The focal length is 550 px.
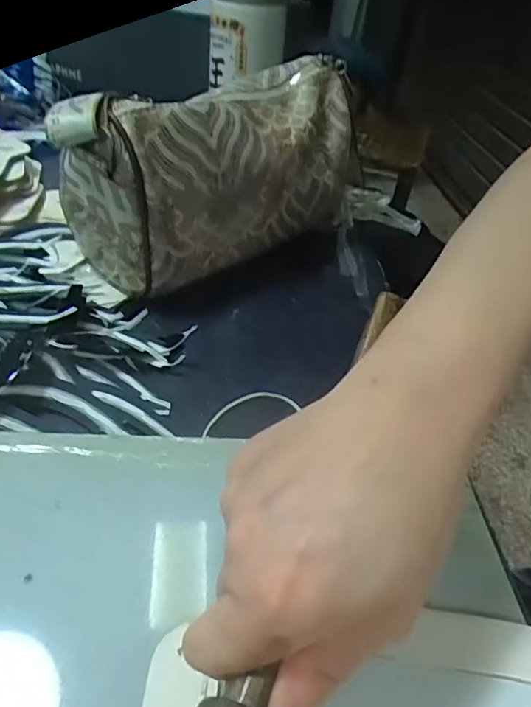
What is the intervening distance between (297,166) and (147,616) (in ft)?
1.133

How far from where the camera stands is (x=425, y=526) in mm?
168

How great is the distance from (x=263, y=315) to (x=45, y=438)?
19.5 centimetres

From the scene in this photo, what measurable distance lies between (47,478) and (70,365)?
3.54 inches

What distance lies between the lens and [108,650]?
216 millimetres

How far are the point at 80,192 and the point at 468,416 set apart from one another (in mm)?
313

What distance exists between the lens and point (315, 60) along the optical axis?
0.456 m

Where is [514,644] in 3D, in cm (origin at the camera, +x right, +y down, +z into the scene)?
(10.4, 12.2, 22.8)

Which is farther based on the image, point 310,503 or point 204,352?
point 204,352

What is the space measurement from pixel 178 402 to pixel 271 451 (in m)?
0.165

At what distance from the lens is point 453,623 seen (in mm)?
232

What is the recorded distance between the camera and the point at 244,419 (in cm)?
34.1

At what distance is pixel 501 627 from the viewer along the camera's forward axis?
0.765 ft

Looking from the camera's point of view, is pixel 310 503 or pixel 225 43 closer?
pixel 310 503

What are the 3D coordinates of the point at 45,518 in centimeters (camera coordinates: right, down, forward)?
(-10.4, 7.8, 25.8)

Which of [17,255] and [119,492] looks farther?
[17,255]

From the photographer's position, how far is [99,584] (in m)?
0.235

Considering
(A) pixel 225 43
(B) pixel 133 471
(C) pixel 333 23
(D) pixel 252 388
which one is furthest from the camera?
(C) pixel 333 23

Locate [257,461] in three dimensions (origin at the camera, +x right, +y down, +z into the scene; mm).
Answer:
(-3, 38, 194)

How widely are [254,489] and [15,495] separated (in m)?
0.144

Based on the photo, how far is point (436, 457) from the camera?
0.176 metres

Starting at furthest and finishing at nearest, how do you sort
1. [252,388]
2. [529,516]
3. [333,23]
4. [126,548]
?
[333,23]
[529,516]
[252,388]
[126,548]

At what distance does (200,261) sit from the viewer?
41.2 cm
